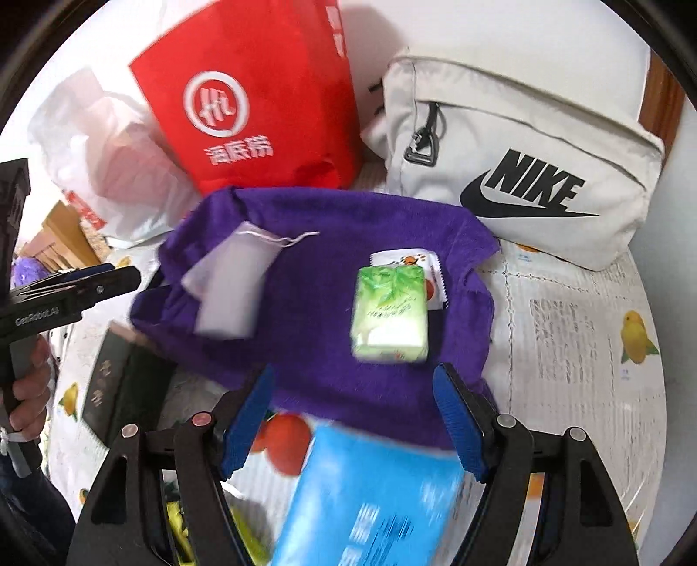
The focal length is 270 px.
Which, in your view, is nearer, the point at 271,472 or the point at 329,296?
the point at 271,472

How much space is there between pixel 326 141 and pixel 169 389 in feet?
0.984

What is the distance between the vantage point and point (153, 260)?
0.322 m

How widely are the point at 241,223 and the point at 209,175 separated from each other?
3.68 inches

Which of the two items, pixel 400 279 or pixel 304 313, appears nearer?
pixel 400 279

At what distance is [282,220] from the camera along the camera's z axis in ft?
0.974

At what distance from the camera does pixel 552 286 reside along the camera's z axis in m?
0.215

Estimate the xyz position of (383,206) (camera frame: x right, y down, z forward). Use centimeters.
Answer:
(3.0, -9.0, 25.8)

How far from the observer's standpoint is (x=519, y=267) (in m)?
0.231

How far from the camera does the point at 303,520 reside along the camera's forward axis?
108 mm

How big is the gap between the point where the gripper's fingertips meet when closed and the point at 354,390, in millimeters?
74

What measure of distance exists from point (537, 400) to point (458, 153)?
0.724 ft

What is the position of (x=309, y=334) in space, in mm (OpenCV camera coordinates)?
(-38, 32, 224)

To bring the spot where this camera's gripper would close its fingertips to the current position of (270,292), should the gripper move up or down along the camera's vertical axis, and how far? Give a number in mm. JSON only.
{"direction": "up", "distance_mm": 40}

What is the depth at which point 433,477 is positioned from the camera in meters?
0.111

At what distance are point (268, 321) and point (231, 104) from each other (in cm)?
22.5

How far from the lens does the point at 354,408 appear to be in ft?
0.574

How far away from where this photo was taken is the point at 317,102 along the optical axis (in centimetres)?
20.0

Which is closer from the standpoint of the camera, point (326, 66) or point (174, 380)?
point (326, 66)

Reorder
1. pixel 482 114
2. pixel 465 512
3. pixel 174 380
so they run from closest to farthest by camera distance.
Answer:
1. pixel 465 512
2. pixel 482 114
3. pixel 174 380

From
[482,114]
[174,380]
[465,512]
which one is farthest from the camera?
[174,380]

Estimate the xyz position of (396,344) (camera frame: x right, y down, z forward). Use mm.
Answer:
(29, 33, 183)

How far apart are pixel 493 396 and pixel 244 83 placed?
0.350 metres

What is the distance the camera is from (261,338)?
0.227 m

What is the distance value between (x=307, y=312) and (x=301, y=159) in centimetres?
16.3

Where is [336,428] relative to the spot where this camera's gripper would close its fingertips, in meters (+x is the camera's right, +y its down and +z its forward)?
(-0.011, 0.037, 0.006)

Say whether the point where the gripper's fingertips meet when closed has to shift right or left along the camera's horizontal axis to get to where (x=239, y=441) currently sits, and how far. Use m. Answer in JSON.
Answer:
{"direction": "left", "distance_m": 0.037}
